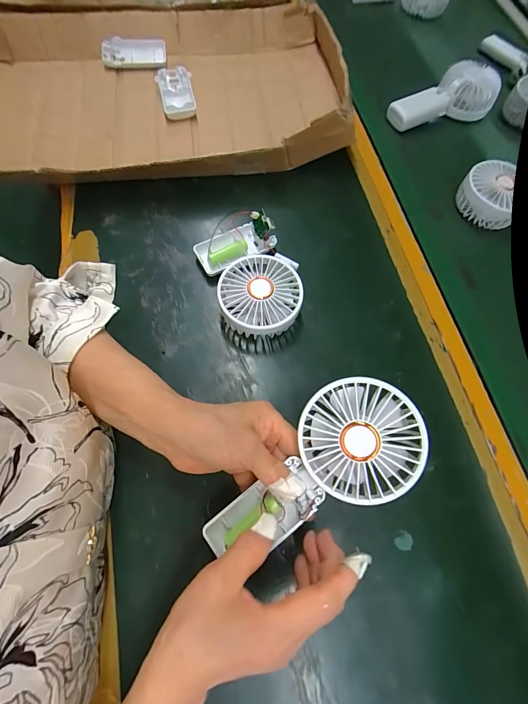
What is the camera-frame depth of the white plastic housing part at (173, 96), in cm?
47.7
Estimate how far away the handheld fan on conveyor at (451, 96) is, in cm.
50.6
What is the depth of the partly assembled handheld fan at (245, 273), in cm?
36.9
